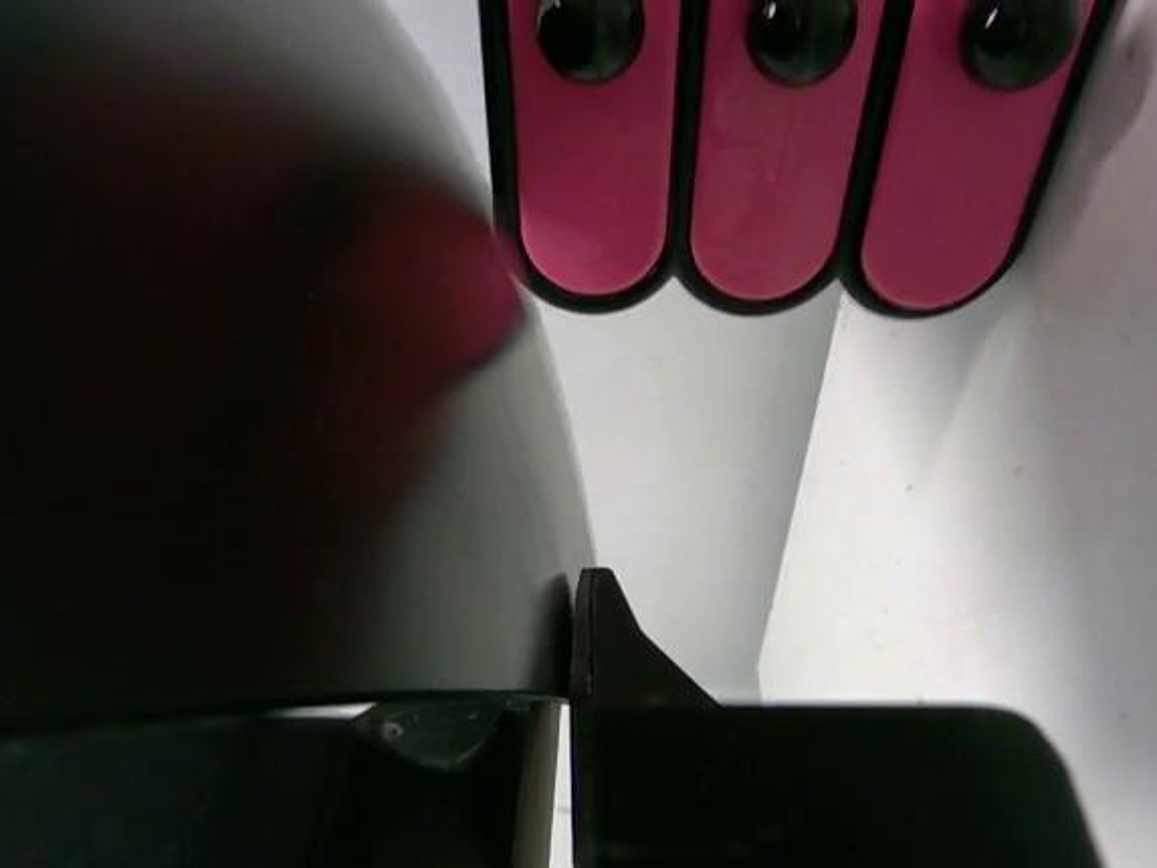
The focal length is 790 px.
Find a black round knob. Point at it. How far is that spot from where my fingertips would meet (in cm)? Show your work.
Where the fingertips would meet: at (572, 582), depth ~ 14.9 cm
Black round knob: at (802, 39), depth ~ 20.9 cm
Forward = object depth - fingertip depth = 20.9 - 14.9 = 6.0 cm
Right of the fingertips ~ 5.9 cm
Down from the fingertips ~ -13.8 cm
Straight-line distance = sqrt(forward**2 + right**2 + down**2) = sqrt(6.0**2 + 5.9**2 + (-13.8)**2) = 16.2 cm
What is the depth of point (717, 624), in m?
0.795
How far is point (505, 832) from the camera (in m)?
0.084
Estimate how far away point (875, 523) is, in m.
0.422
